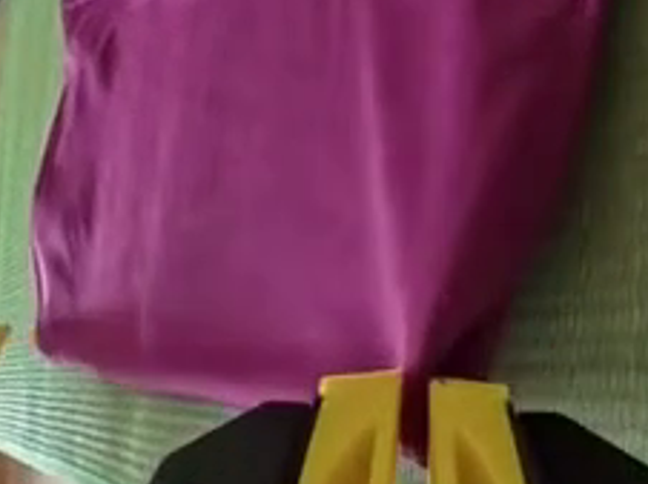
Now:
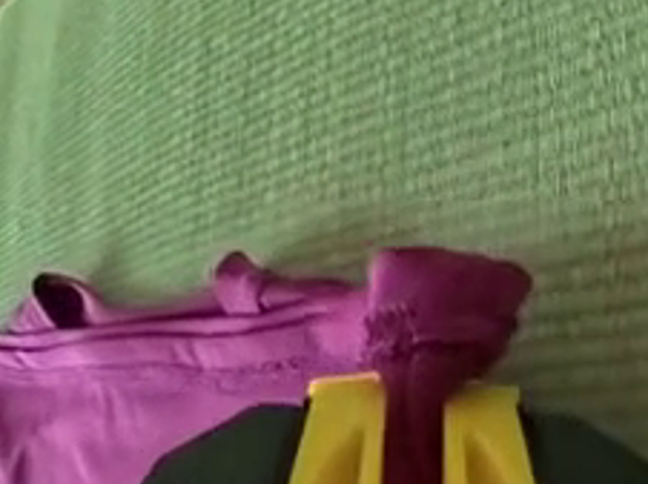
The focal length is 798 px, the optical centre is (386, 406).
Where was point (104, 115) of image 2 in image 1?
out of view
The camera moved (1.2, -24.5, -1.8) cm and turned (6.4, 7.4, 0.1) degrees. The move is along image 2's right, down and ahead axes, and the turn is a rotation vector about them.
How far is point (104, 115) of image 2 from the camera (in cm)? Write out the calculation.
Match in image 1: out of view, so can't triangulate
Depth ≈ 48.6 cm
